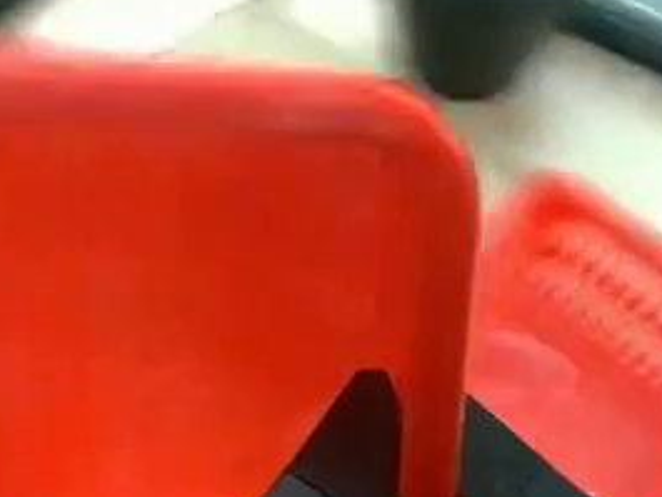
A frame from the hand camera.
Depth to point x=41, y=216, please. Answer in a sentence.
As far as I can tell, point x=41, y=216 is 13.7 cm from the camera.
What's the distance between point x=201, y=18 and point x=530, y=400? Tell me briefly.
Point x=201, y=18 and point x=530, y=400 sit about 31.8 cm from each other.
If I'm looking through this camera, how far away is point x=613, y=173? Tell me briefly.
Looking through the camera, point x=613, y=173 is about 44.6 cm away.
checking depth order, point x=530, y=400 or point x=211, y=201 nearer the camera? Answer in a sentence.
Between point x=211, y=201 and point x=530, y=400, the nearer to the camera turns out to be point x=211, y=201.
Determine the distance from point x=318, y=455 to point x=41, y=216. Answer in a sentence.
A straight line from point x=318, y=455 to point x=41, y=216 would be 8.1 cm long.
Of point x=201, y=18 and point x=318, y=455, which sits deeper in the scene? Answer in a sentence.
Of point x=201, y=18 and point x=318, y=455, the more distant from the viewpoint is point x=201, y=18.
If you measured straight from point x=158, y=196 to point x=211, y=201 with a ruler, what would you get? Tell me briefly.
The straight-line distance between point x=158, y=196 and point x=211, y=201 is 0.9 cm.
